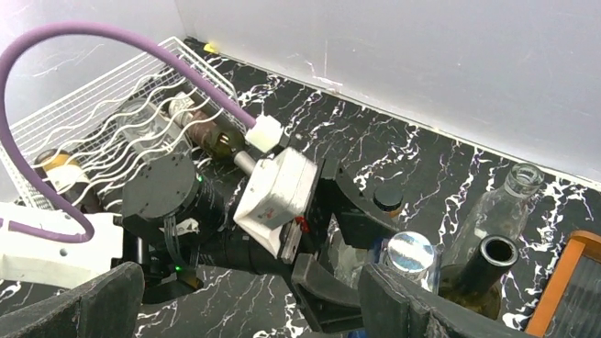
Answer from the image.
whats the distance gripper tips -> the wine bottle located at 470,287
27.5 cm
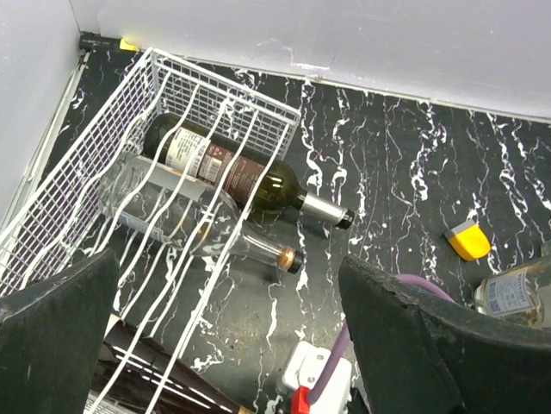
whats the distance gripper tips -> the bottle located at 280,194
34.7 cm
